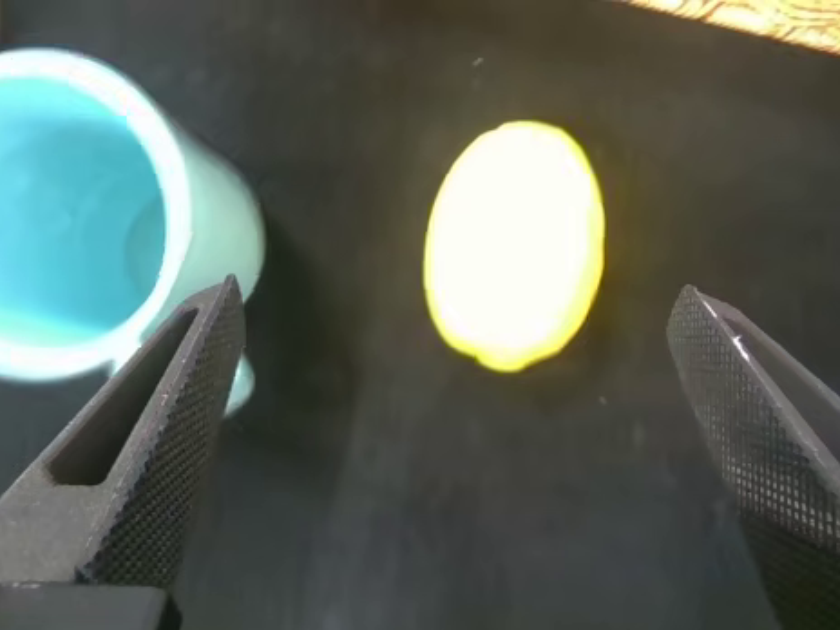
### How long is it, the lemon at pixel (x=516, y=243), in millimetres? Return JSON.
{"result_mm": 84}

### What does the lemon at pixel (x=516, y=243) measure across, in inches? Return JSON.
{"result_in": 2.3}

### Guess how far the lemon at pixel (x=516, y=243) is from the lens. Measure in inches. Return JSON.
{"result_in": 7.5}

